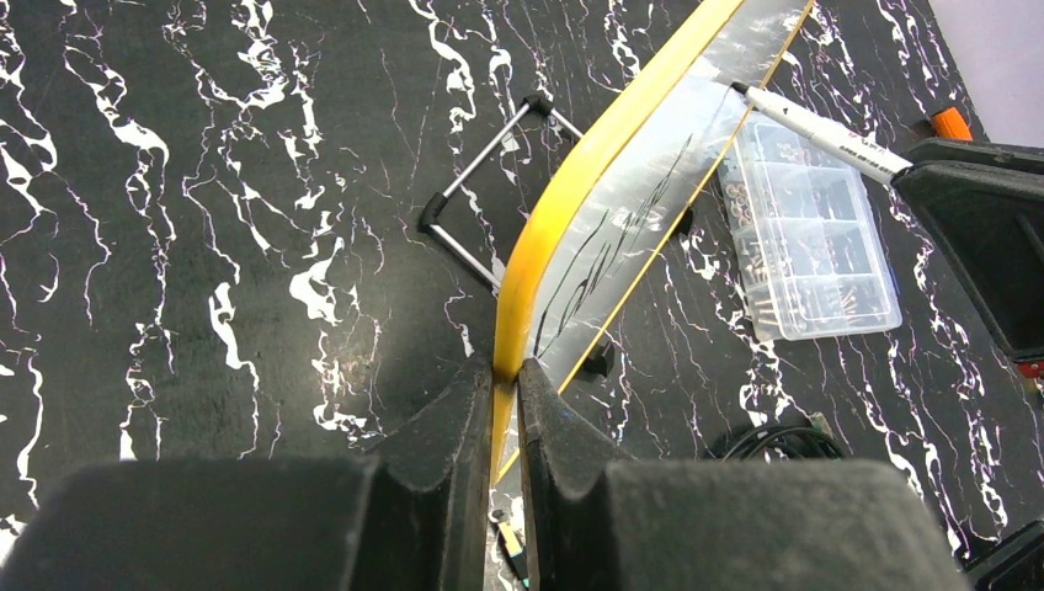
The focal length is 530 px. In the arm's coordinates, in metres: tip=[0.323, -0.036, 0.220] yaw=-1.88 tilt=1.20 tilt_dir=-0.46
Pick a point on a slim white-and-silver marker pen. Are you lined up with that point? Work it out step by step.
Slim white-and-silver marker pen: pixel (819, 129)
Where the gripper would land if lowered straight down: (386, 415)
Gap right in the image ~ 0.116 m
Gap up in the image ~ 0.093 m
Image right, in the arm's axes = (cos(yaw), sin(yaw)) = (cos(-1.88), sin(-1.88)) = (-0.304, -0.953)
Image up, in the arm's axes = (-sin(yaw), cos(yaw)) = (0.953, -0.304)
Move = gap right * image right + gap up * image up = 0.116 * (-0.304, -0.953) + 0.093 * (0.953, -0.304) = (0.053, -0.139) m
Goal = tip + move = (0.323, -0.036) + (0.053, -0.139) = (0.376, -0.175) m
Length of the move = sqrt(0.053**2 + (-0.139)**2) = 0.149 m
Lined up (within 0.02 m)? 0.149 >= 0.02, so no
